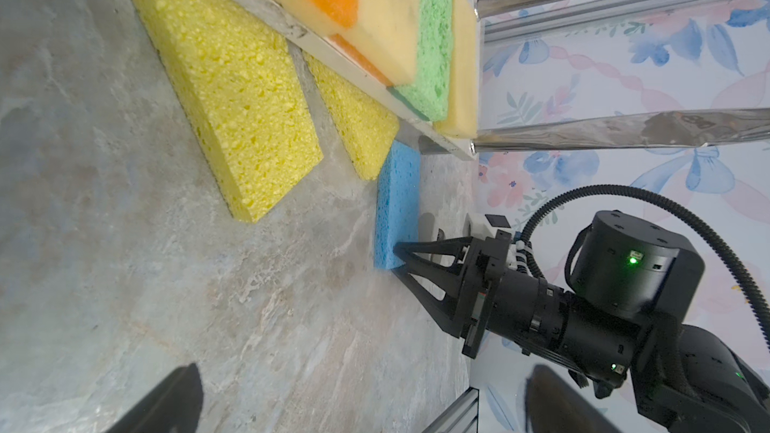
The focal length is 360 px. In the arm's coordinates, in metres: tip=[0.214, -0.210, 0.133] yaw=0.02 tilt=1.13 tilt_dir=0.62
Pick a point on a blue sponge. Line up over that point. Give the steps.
Blue sponge: at (401, 171)
Spot straight below the gripper: (117, 312)
Offset right in the picture ≈ 0.260 m
Offset up in the picture ≈ 0.073 m
Picture right, in the arm's axes = (cos(yaw), sin(yaw)) = (cos(0.02), sin(0.02)) = (1.000, 0.020)
Picture up, in the arm's axes = (-sin(yaw), cos(yaw)) = (-0.020, 1.000)
Move = offset right × picture right + offset up × picture up = 0.260 × (1.000, 0.020) + 0.073 × (-0.020, 1.000) = (0.259, 0.078) m
Goal = tip + move = (0.214, -0.210) + (0.259, 0.078) = (0.473, -0.132) m
Length of the move = √(0.259² + 0.078²) = 0.270 m
Lined up before moving (within 0.02 m)? 0.270 ≥ 0.02, so no
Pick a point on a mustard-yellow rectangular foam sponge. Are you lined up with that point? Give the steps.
Mustard-yellow rectangular foam sponge: at (226, 59)
Spot straight below the gripper: (117, 312)
Offset right in the picture ≈ 0.038 m
Offset up in the picture ≈ 0.113 m
Picture right, in the arm's axes = (cos(yaw), sin(yaw)) = (cos(0.02), sin(0.02)) = (1.000, 0.020)
Picture up, in the arm's axes = (-sin(yaw), cos(yaw)) = (-0.020, 1.000)
Move = offset right × picture right + offset up × picture up = 0.038 × (1.000, 0.020) + 0.113 × (-0.020, 1.000) = (0.036, 0.114) m
Goal = tip + move = (0.214, -0.210) + (0.036, 0.114) = (0.250, -0.096) m
Length of the move = √(0.036² + 0.114²) = 0.120 m
Lined up (within 0.02 m)? 0.120 ≥ 0.02, so no
